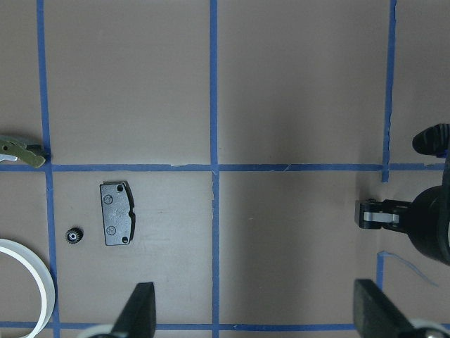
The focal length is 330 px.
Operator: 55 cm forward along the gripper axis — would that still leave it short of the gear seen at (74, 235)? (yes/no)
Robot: no
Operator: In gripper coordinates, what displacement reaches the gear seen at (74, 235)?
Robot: left: 23.6 cm, then down: 7.2 cm, then forward: 30.3 cm
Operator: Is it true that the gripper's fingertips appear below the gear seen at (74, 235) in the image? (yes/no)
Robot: yes
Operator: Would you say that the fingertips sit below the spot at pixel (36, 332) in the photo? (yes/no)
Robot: no
